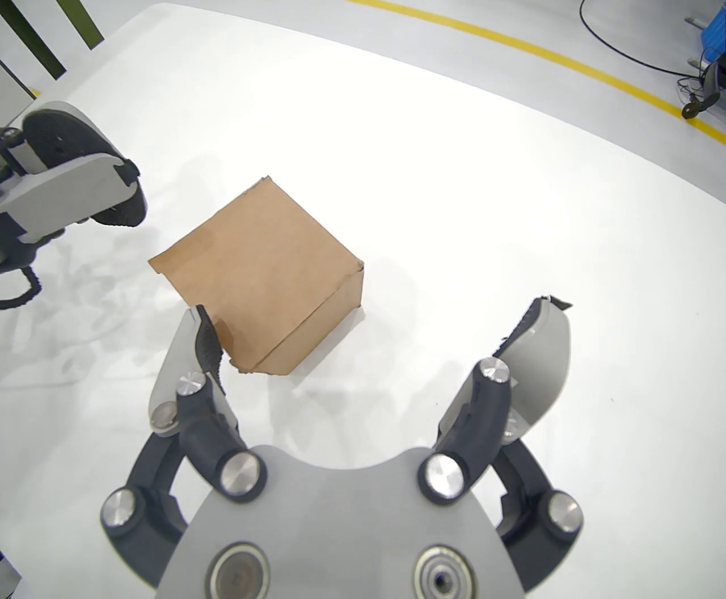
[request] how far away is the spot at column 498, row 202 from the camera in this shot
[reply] 243 mm
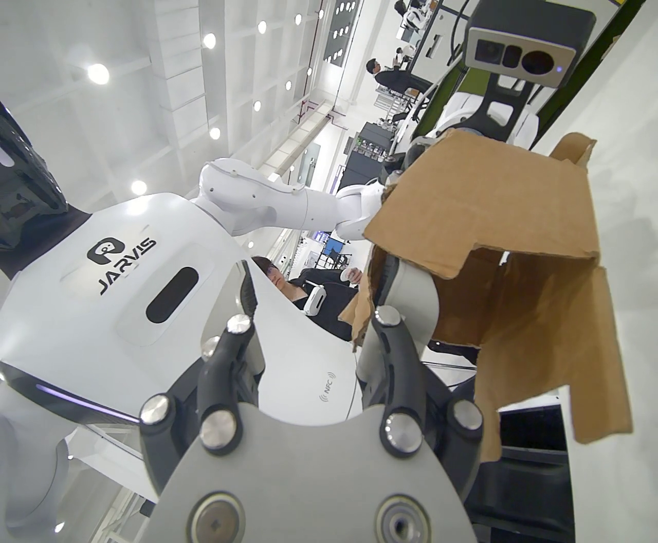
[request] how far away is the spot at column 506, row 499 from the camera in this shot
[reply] 461 mm
